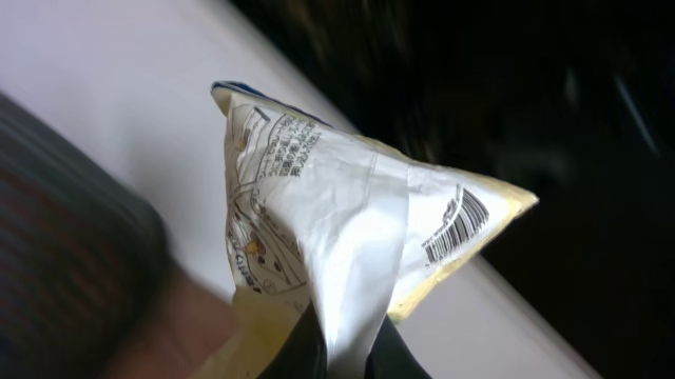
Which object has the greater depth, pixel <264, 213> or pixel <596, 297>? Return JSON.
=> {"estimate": "pixel <596, 297>"}
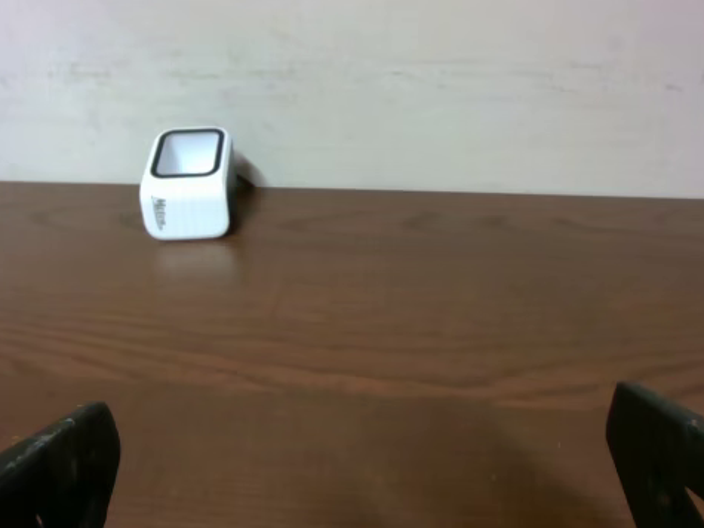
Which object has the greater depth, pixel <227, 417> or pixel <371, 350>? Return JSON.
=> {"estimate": "pixel <371, 350>"}
